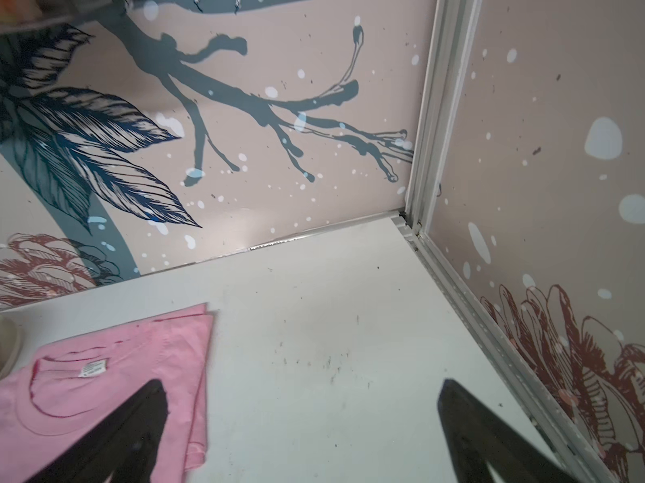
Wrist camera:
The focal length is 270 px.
### How far does the surface at <527, 244> lie from the point of view of this shot?
37.4 centimeters.

### Figure out whether the surface at <135, 410> or the surface at <320, 38> is nearer the camera.
The surface at <135, 410>.

### From the camera, how far is the surface at <548, 244>?
34.5 centimeters.

### How far from the camera would you say the surface at <367, 419> is?
32.0 centimeters.

### Need depth of the surface at <577, 295> from the camera.
32.4 centimeters.

### Not the pixel distance, the real one: how far is the surface at <135, 410> from the surface at <393, 345>?
35.3 centimeters.

### Estimate depth: the surface at <393, 345>.
38.2 centimeters.

